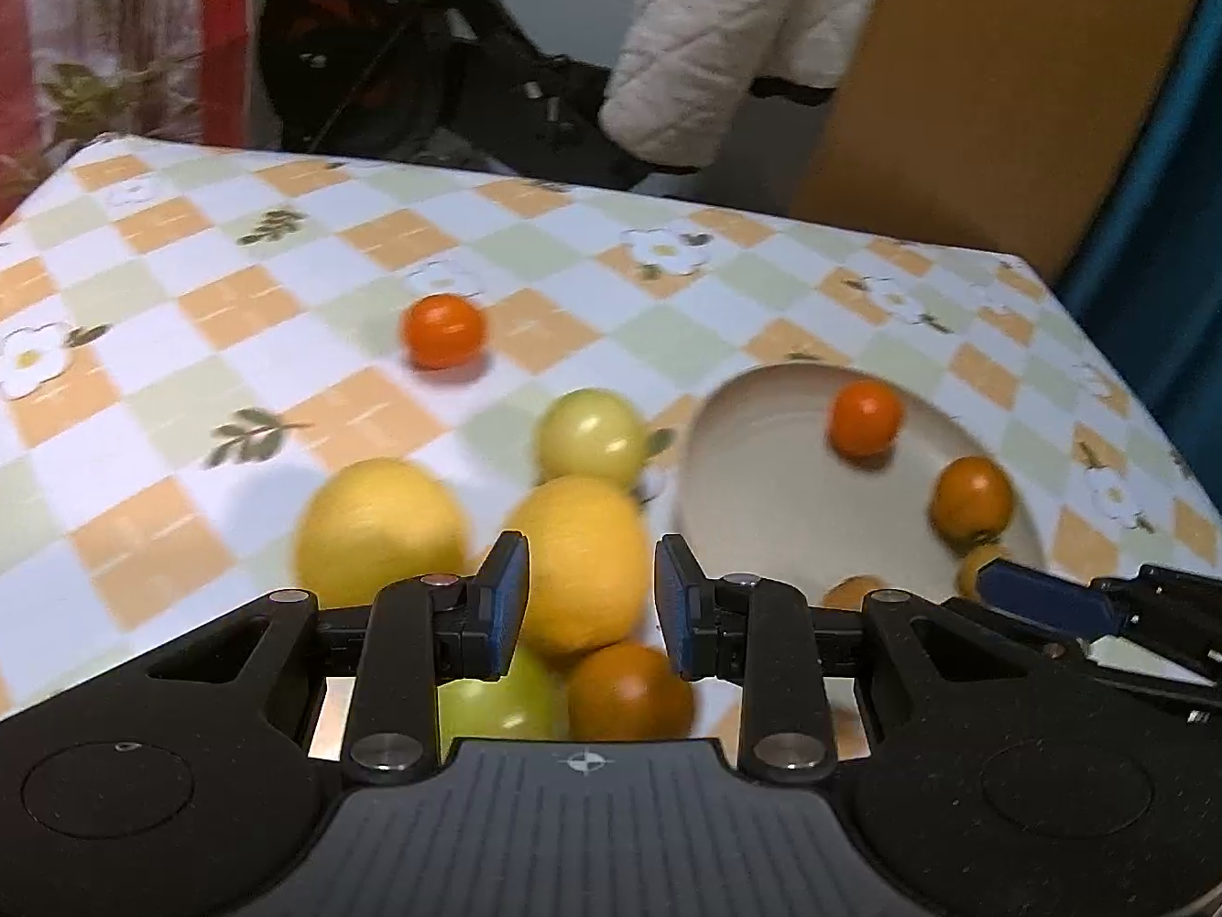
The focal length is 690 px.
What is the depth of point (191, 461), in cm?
25.2
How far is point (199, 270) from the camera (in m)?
0.337
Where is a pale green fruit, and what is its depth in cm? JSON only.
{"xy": [591, 431], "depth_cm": 25.9}
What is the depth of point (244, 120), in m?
0.960
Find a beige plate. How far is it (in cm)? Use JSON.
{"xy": [769, 497], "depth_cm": 29.9}
